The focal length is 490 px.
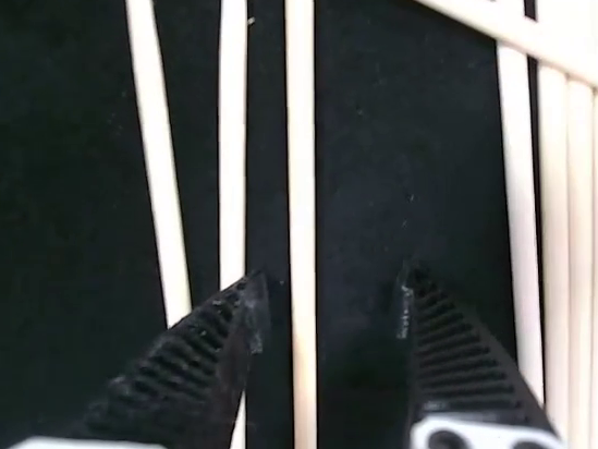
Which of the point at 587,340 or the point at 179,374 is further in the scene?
the point at 587,340

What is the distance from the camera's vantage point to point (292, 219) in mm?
116

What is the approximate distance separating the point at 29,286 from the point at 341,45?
0.297 feet

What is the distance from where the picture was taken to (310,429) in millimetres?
132

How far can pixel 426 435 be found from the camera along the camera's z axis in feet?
0.249

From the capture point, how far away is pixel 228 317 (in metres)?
0.108

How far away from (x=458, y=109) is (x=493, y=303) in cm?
5.0

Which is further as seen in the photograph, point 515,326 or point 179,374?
point 515,326

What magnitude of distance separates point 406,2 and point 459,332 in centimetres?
6.9

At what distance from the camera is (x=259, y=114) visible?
0.109 meters

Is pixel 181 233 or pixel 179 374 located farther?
pixel 181 233

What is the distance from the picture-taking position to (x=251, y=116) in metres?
0.109

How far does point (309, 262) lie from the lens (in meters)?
0.119

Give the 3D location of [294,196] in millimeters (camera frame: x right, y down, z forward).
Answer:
(-1, -6, 115)

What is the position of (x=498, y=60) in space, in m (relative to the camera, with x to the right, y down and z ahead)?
(0.044, -0.036, 0.108)

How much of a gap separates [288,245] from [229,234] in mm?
14

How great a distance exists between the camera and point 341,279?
0.397 feet

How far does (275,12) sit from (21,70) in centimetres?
5.5

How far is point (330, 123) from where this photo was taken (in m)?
0.111

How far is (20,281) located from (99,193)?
1.15 inches

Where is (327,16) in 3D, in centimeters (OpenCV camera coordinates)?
(0.6, -4.4, 10.4)
